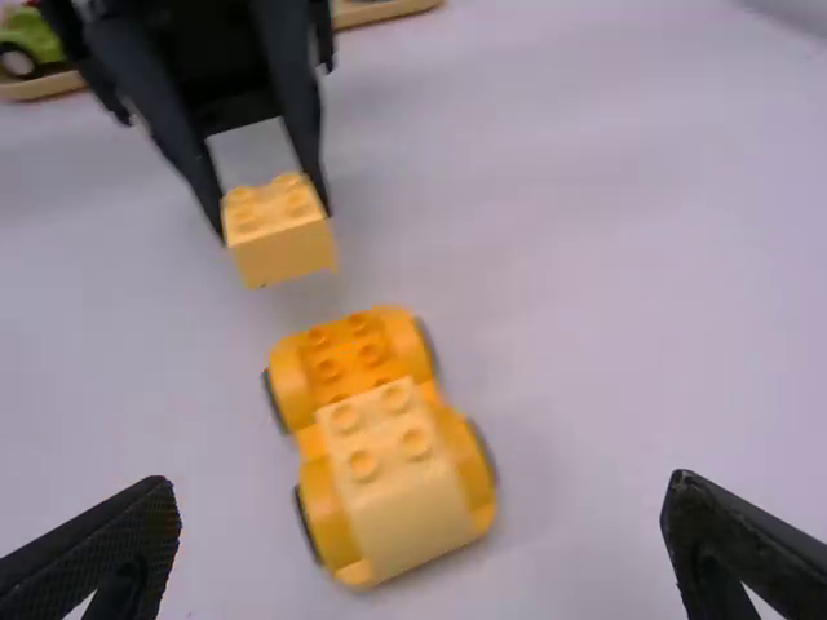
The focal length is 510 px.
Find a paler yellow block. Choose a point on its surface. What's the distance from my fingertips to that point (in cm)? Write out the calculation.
Where the fingertips would meet: pixel (418, 501), depth: about 9.5 cm
Paler yellow block: pixel (277, 229), depth: about 15.8 cm
Forward = object depth - fingertip depth = 15.8 - 9.5 = 6.3 cm
Right of the fingertips: about -4.4 cm
Down from the fingertips: about -6.2 cm
Straight-line distance = sqrt(forward^2 + right^2 + down^2) = sqrt(6.3^2 + (-4.4)^2 + (-6.2)^2) = 9.9 cm
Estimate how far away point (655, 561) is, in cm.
16.0
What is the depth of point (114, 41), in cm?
16.4
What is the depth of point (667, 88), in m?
0.34
